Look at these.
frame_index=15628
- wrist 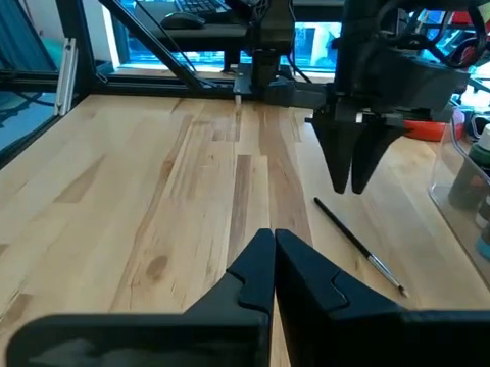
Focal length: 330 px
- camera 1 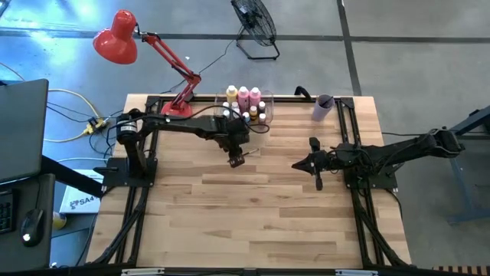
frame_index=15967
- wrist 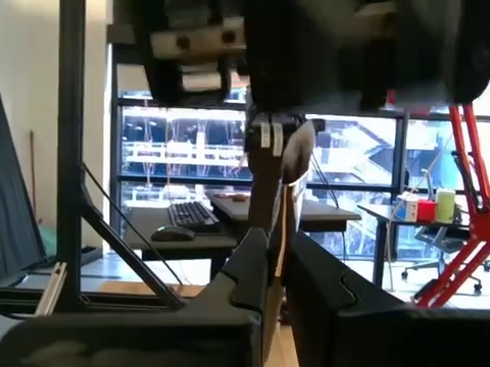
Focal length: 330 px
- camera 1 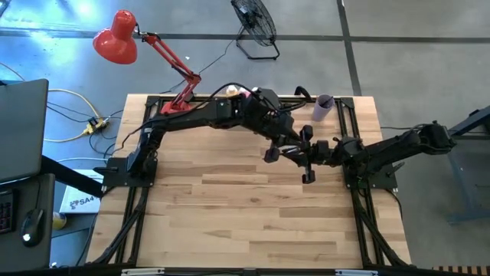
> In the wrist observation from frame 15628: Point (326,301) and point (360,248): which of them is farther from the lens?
point (360,248)
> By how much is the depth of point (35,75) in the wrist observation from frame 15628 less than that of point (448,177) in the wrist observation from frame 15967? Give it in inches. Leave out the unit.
111.7
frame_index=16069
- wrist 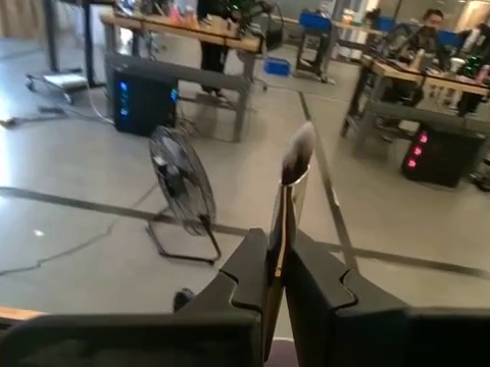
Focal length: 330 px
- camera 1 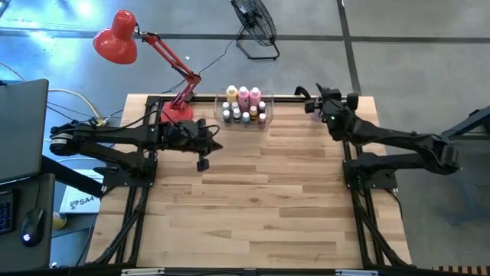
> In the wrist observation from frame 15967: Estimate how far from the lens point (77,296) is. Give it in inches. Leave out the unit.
25.6
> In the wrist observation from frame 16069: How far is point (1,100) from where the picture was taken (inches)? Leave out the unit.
110.9
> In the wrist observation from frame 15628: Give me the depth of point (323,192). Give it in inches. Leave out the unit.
16.7
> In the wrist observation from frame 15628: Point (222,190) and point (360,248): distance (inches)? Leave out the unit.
7.0
